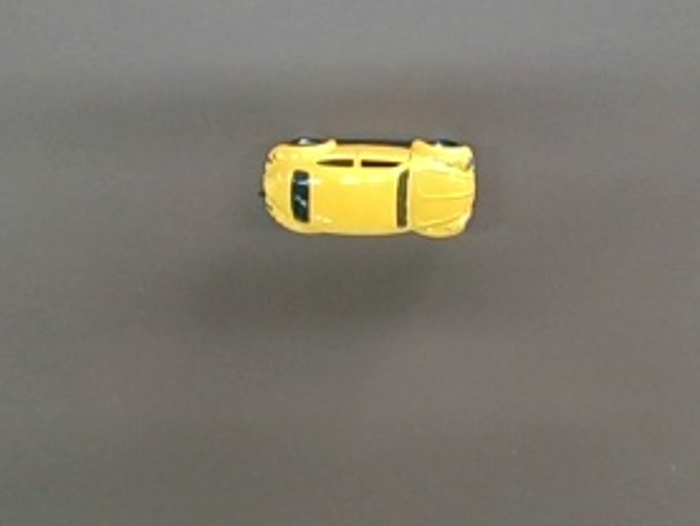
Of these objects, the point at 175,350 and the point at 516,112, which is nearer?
the point at 516,112

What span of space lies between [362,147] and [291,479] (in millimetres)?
201

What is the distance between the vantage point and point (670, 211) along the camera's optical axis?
0.51 m

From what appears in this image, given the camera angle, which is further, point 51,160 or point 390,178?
point 51,160

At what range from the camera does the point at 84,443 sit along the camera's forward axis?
560 mm

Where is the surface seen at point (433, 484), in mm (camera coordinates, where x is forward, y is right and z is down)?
(566, 47, 124)

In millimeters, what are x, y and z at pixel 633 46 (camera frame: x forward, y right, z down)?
(481, 141, -108)

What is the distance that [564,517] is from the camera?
0.57 m

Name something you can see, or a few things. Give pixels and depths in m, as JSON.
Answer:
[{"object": "car", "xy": [370, 190], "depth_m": 0.469}]

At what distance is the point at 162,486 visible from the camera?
56.9cm

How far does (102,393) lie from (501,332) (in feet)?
0.73

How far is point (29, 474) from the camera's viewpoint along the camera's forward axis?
567 mm

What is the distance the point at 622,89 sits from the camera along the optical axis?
48.9 cm

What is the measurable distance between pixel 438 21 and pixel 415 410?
21.4 centimetres

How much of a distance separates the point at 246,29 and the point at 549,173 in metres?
0.17

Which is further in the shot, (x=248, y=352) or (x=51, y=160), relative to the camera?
(x=248, y=352)

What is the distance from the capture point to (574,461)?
1.837 feet

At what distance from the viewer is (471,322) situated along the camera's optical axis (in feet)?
1.75
